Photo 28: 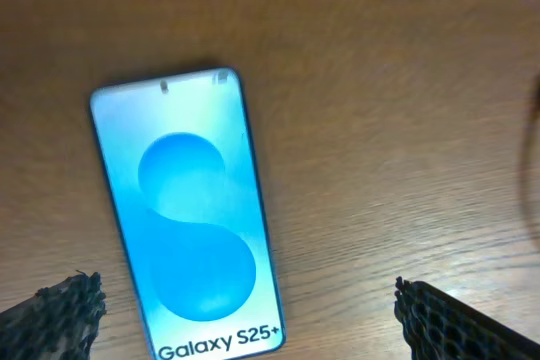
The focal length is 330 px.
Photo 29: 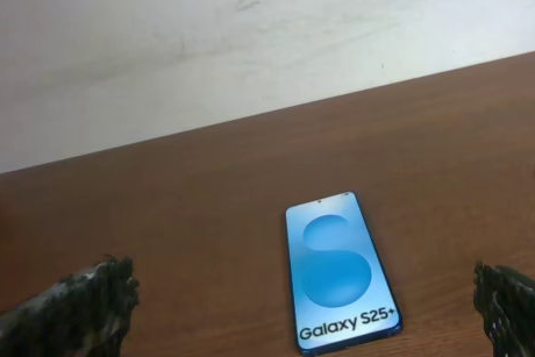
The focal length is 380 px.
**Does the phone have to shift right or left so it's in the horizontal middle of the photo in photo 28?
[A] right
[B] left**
A

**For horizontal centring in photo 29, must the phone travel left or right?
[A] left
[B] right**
A

